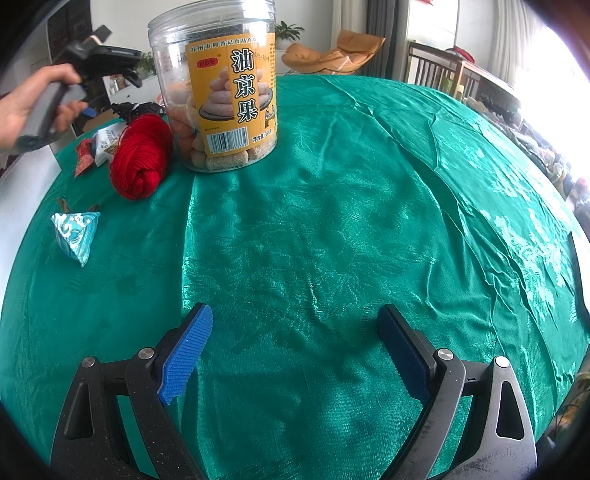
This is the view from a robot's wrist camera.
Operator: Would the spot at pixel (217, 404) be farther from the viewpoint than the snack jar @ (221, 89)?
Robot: No
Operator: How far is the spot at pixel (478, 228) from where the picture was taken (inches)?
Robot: About 8.0 inches.
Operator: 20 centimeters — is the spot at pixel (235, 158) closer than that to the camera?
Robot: No
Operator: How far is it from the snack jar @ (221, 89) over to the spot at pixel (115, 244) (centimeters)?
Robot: Somewhere around 21.6 centimeters.
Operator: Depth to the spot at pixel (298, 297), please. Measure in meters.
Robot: Maybe 0.176 meters.
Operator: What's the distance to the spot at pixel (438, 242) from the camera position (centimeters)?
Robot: It's about 19.6 centimeters away.
